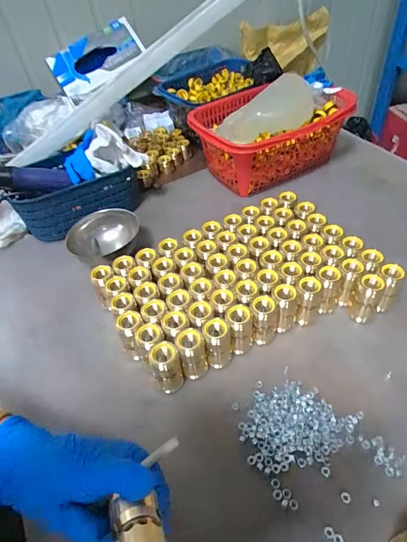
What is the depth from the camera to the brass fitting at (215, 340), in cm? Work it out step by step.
Edge pixels: (213, 318), (223, 367)
Actual size across the line of sight ≈ 5.9 cm
Size in pixels = √((223 − 213)² + (367 − 318)²) = 50 px
Focal length ≈ 360 px
Distance = focal length × actual size / size in pixels = 360 × 5.9 / 50 = 42.5 cm
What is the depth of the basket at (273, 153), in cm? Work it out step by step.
Edge pixels: (204, 158), (357, 103)
Actual size across the line of sight ≈ 31.4 cm
Size in pixels = √((357 − 204)² + (158 − 103)²) = 163 px
Distance = focal length × actual size / size in pixels = 360 × 31.4 / 163 = 69.3 cm
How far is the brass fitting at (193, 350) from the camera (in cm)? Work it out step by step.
Edge pixels: (185, 329), (200, 377)
Actual size across the line of sight ≈ 5.8 cm
Size in pixels = √((200 − 185)² + (377 − 329)²) = 50 px
Distance = focal length × actual size / size in pixels = 360 × 5.8 / 50 = 41.8 cm
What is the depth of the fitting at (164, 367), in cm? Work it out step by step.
Edge pixels: (161, 341), (172, 393)
Actual size across the line of sight ≈ 6.0 cm
Size in pixels = √((172 − 161)² + (393 − 341)²) = 53 px
Distance = focal length × actual size / size in pixels = 360 × 6.0 / 53 = 40.8 cm
